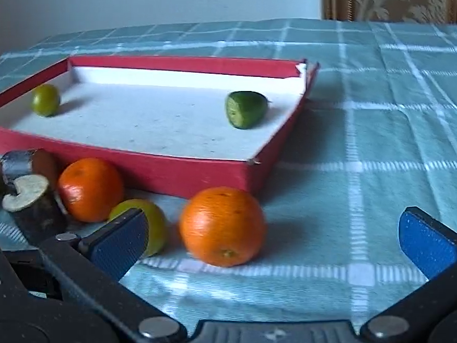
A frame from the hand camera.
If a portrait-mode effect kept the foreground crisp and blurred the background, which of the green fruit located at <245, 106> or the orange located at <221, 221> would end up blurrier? the green fruit
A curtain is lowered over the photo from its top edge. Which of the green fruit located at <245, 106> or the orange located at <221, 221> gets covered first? the green fruit
